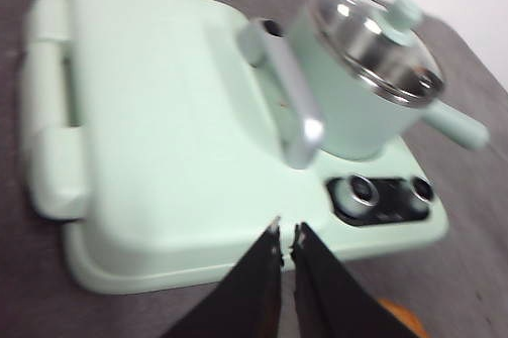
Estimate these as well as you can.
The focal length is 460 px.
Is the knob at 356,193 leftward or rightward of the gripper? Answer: right
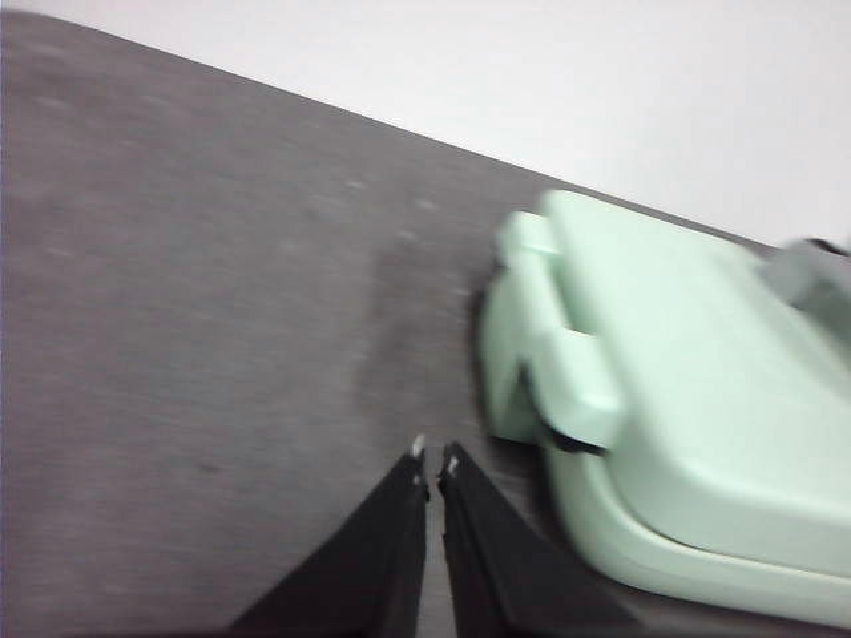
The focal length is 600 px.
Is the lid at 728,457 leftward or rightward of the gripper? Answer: right
